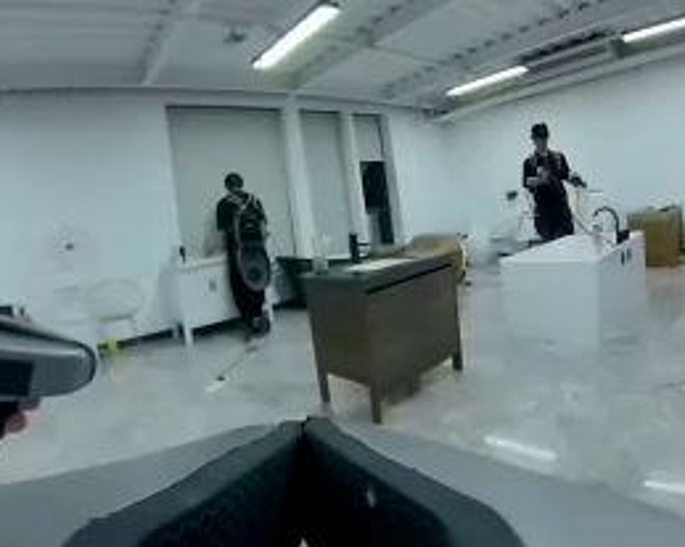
the spot at pixel (212, 310) depth estimate: 4.01 m
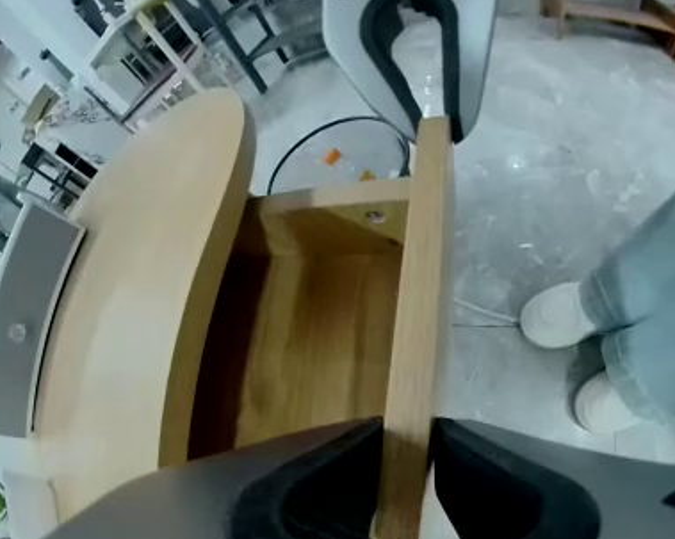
the spot at pixel (287, 347) depth estimate: 0.18 m
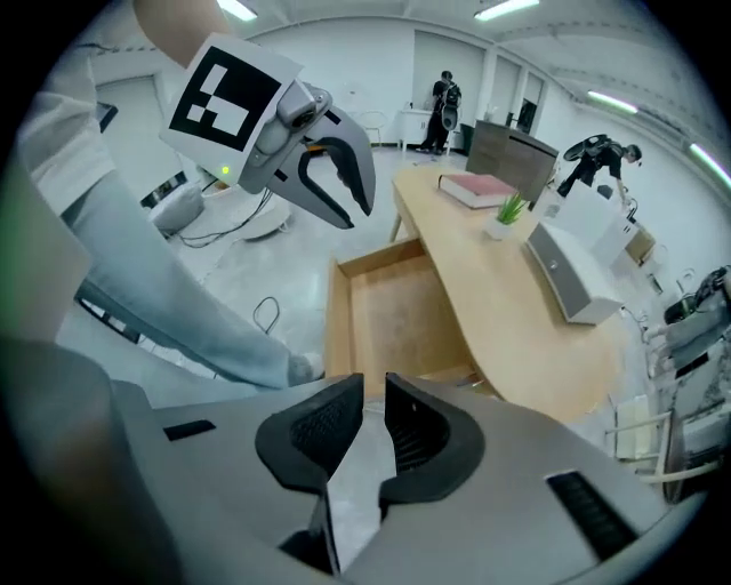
the spot at pixel (423, 189) depth estimate: 0.52 m
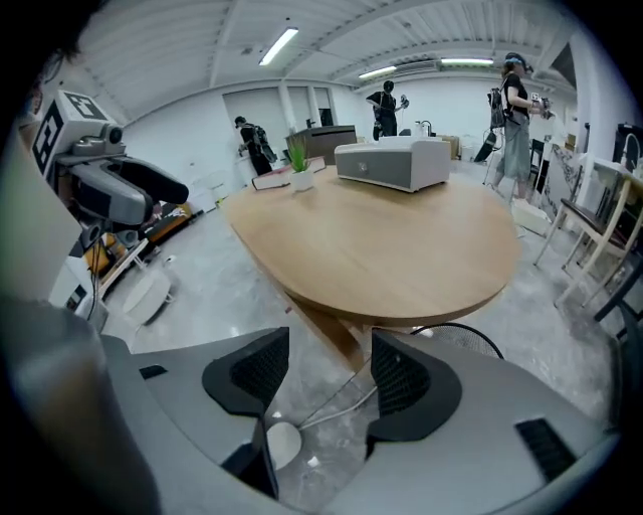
the spot at pixel (264, 244) depth estimate: 0.19 m
